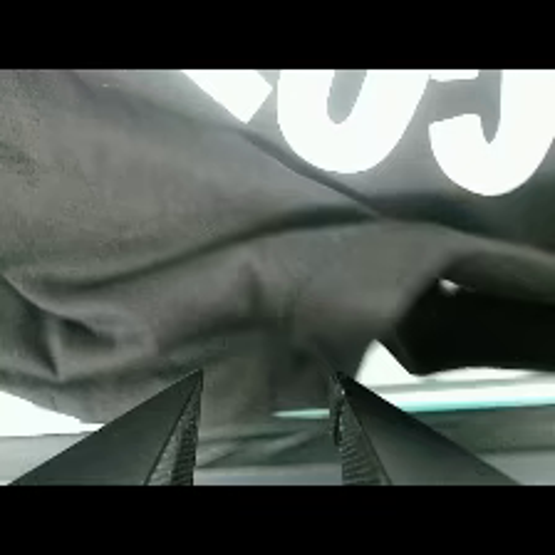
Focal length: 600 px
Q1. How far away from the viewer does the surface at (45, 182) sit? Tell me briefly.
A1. Roughly 22.1 cm.

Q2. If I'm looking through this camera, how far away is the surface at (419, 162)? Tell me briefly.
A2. The depth is 21.3 cm.

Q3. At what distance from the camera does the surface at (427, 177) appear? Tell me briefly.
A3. Its depth is about 21.5 cm.

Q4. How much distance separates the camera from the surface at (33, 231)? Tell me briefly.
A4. Looks like 22.8 cm.

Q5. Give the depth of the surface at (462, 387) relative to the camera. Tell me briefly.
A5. 25.8 cm, roughly.

